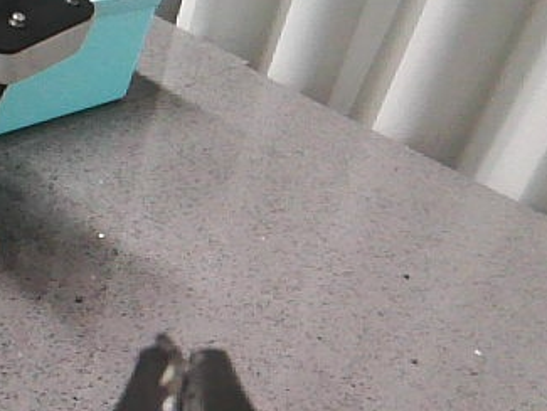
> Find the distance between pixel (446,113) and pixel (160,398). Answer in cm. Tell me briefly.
A string stretched from pixel (446,113) to pixel (160,398) would measure 69.3 centimetres.
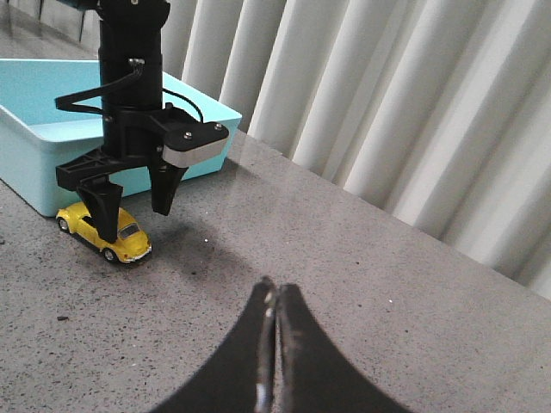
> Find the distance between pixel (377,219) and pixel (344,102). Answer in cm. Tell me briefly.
A string stretched from pixel (377,219) to pixel (344,102) would measure 22.0 centimetres.
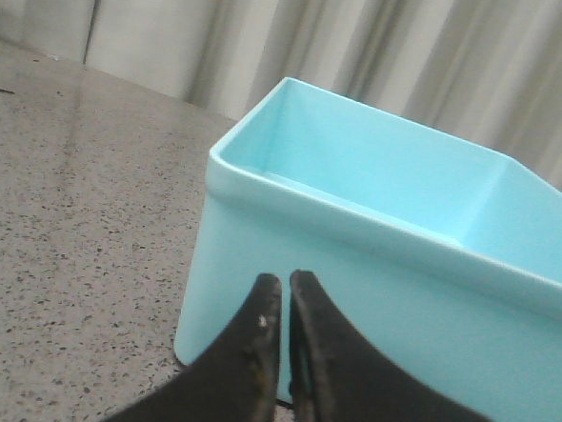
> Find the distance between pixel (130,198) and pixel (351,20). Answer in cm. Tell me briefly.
A string stretched from pixel (130,198) to pixel (351,20) would measure 39.0 centimetres.
